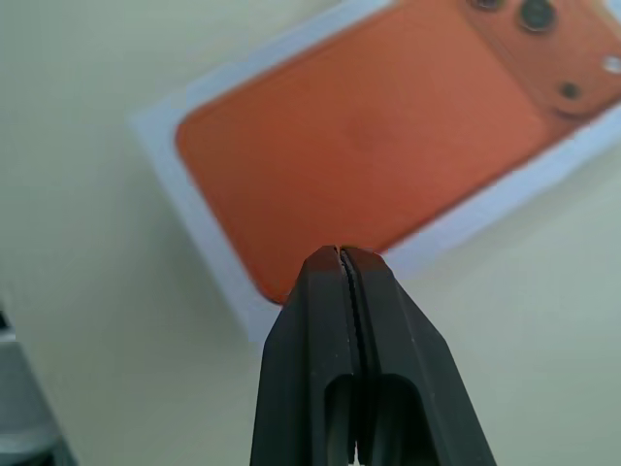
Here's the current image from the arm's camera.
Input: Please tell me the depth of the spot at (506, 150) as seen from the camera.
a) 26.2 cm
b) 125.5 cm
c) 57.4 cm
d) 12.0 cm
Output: d) 12.0 cm
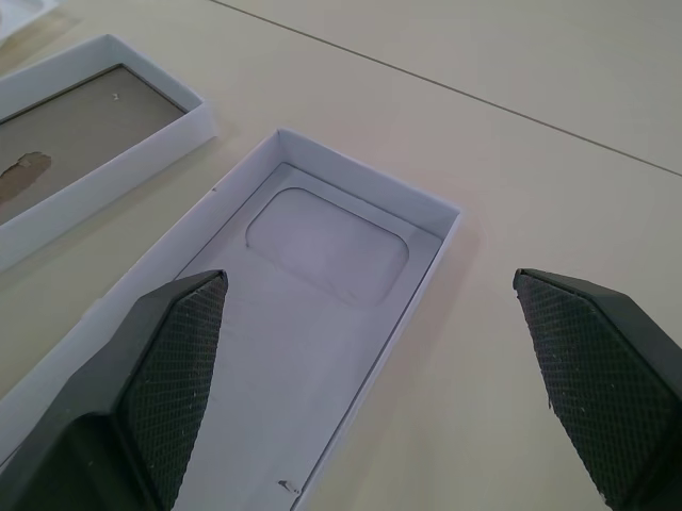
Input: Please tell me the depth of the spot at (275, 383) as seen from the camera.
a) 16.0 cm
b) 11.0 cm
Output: a) 16.0 cm
